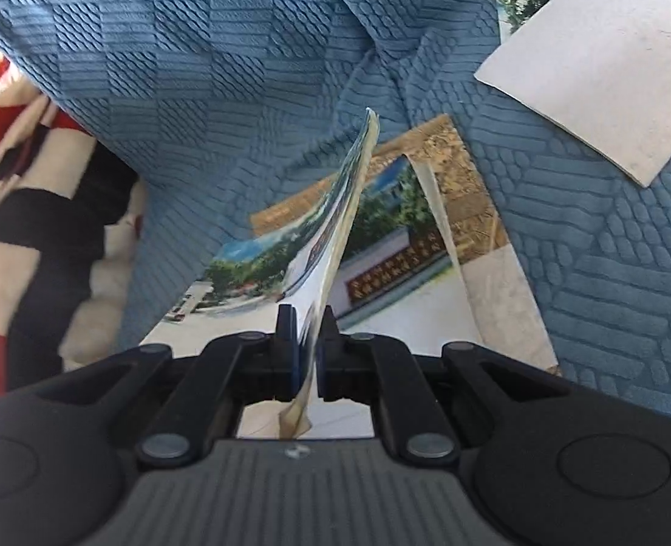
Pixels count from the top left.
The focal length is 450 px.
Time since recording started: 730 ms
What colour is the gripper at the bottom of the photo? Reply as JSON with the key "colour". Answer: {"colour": "black"}
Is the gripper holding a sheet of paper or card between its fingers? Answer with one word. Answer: Yes
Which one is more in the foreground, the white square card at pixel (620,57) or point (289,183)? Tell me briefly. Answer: Going with the white square card at pixel (620,57).
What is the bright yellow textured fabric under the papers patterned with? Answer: The fabric is blue, not yellow, with a woven-look line pattern.
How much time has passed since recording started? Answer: 730 ms
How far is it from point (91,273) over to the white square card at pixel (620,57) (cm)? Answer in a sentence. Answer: It's about 59.2 centimetres.
